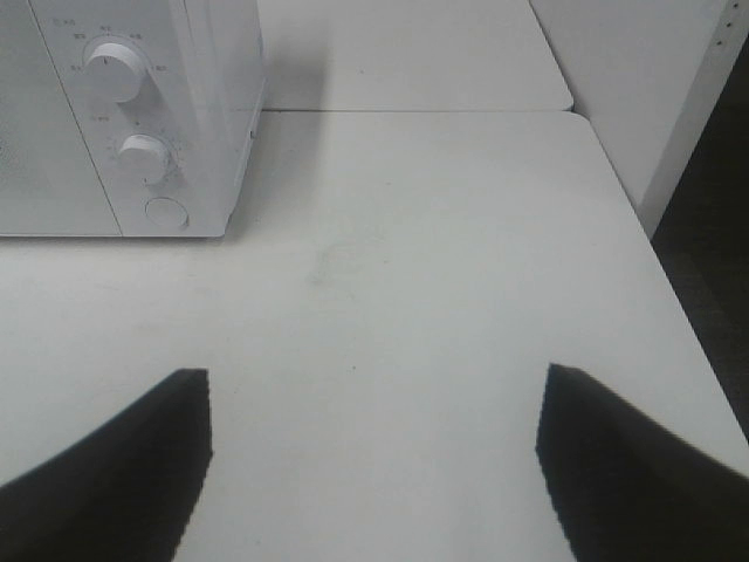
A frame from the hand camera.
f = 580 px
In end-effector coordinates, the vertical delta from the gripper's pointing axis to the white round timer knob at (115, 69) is 1.9 inches up.
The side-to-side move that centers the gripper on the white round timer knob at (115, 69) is 6.7 inches to the left.
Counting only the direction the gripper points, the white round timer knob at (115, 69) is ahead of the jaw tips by 12.9 inches.
